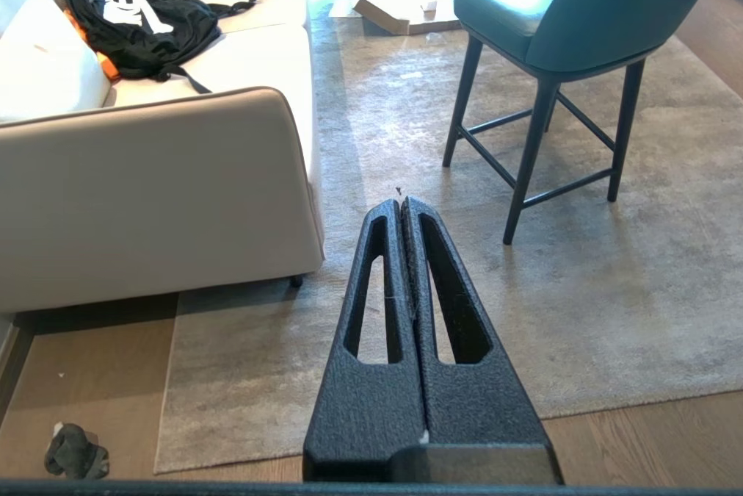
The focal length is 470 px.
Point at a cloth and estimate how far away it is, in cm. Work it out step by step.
Position in the image: (74, 451)
Edges: (49, 445), (109, 463)
Size in the image = sqrt((109 - 49)^2 + (463 - 445)^2) = 63 px
Physical size ≈ 13.3 cm
Depth = focal length * physical size / size in the image = 470 * 13.3 / 63 = 99.2 cm
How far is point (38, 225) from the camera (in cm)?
94.3
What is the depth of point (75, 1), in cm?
126.3
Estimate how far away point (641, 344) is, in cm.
115.6
